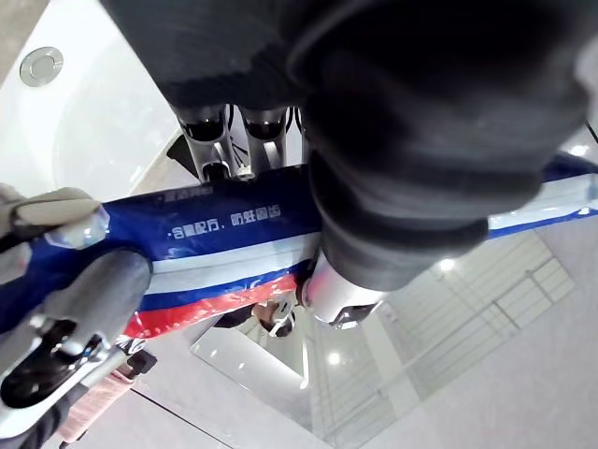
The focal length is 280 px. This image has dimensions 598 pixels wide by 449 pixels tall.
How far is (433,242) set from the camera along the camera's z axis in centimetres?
7.1

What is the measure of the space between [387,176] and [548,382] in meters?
1.094

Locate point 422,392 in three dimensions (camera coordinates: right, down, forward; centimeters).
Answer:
(35.6, 48.4, 89.5)

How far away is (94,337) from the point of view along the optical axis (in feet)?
0.243

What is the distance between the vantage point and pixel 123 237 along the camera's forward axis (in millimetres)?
91

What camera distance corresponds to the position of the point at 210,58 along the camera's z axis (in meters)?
0.080

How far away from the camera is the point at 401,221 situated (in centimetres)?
6.9

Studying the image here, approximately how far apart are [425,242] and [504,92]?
0.036 meters

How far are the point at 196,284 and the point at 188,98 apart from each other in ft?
0.199

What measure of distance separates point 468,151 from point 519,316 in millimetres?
949

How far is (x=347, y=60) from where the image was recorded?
0.053 meters

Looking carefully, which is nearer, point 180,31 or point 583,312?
point 180,31

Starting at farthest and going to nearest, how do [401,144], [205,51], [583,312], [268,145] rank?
[583,312]
[268,145]
[205,51]
[401,144]

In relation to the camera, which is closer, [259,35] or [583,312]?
[259,35]

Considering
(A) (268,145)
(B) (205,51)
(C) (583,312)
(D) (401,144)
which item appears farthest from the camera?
(C) (583,312)

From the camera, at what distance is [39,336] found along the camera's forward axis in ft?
0.231

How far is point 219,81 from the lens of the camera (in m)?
0.085

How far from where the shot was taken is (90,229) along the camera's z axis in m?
0.087

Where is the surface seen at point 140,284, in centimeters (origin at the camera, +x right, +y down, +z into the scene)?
(-5.2, 1.5, 8.8)

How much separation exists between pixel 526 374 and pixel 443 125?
1.056 meters

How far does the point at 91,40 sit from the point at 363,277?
0.486 meters

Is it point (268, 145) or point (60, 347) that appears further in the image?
point (268, 145)

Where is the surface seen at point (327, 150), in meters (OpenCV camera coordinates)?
(0.005, -0.021, 0.068)
